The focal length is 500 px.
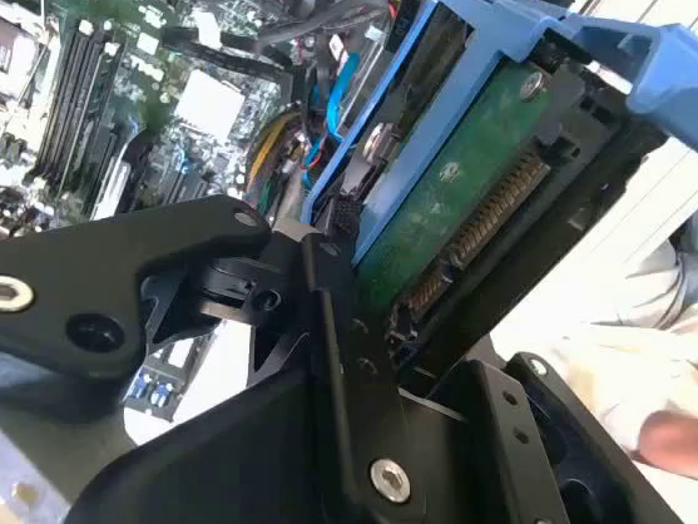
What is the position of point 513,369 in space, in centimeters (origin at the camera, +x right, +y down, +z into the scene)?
(3.9, 2.5, 11.6)

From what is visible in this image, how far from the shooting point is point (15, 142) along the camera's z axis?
42.0cm

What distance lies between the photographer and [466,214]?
10.5cm

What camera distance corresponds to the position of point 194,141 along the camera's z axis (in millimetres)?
423

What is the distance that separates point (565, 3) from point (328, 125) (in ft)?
0.505

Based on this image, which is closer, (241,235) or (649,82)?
(649,82)

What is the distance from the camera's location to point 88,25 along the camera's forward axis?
363 millimetres

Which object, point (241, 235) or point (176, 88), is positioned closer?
point (241, 235)

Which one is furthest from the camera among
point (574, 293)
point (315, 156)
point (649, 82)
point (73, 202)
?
point (574, 293)

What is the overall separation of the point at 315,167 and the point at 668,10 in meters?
0.314

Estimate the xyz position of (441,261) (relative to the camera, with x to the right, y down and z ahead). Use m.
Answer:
(0.021, 0.000, 0.110)

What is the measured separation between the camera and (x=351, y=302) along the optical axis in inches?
3.87

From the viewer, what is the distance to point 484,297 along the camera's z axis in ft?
0.348

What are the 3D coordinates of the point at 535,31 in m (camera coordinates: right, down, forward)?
(0.038, -0.047, 0.099)

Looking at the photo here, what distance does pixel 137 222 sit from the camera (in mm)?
90

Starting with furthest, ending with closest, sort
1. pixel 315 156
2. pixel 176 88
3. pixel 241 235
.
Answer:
pixel 176 88
pixel 315 156
pixel 241 235

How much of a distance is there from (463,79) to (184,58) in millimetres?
334

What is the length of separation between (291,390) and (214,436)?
0.63 inches

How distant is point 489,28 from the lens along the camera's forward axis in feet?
0.384

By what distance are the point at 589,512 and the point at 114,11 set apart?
0.428m

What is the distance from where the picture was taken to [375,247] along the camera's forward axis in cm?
12.7

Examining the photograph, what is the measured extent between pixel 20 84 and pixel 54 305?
0.425 metres

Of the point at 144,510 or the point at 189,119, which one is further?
the point at 189,119
